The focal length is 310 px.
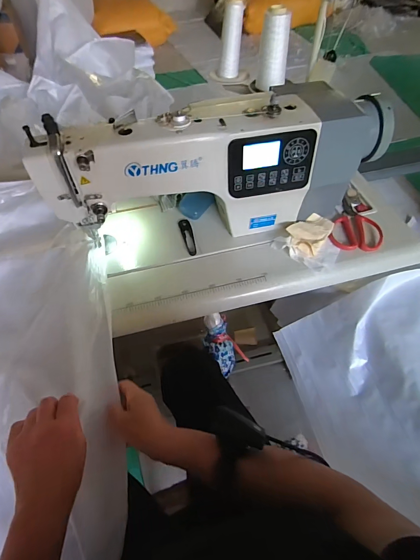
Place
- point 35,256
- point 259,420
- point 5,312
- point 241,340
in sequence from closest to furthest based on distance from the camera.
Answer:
point 5,312
point 35,256
point 259,420
point 241,340

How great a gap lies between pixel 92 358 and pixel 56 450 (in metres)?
0.146

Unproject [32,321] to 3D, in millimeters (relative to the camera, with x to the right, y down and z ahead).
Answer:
(-295, 68, 523)

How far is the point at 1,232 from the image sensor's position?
2.165 ft

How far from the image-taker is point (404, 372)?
709 mm

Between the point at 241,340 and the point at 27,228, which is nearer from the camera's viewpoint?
the point at 27,228

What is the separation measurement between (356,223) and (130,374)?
0.899 m

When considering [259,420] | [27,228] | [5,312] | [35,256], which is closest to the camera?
[5,312]

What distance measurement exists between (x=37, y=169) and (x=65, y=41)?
203.8 cm

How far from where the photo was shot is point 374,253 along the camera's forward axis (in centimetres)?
63.1

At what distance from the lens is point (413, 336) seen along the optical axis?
74.4 centimetres

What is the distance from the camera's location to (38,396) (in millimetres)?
447

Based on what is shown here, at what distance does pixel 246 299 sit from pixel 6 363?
411 mm

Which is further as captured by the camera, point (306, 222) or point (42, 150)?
point (306, 222)

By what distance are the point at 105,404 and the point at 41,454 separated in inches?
4.95

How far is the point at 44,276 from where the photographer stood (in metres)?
0.569

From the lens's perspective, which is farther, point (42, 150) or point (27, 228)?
point (27, 228)

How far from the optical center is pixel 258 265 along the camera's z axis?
0.614 meters

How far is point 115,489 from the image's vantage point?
43.9 cm

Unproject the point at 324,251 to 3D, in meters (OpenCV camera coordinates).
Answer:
(0.231, -0.058, 0.634)

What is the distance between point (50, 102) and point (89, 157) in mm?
1305

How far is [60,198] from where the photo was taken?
504 mm

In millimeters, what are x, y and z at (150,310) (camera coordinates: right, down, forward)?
(-106, 55, 562)
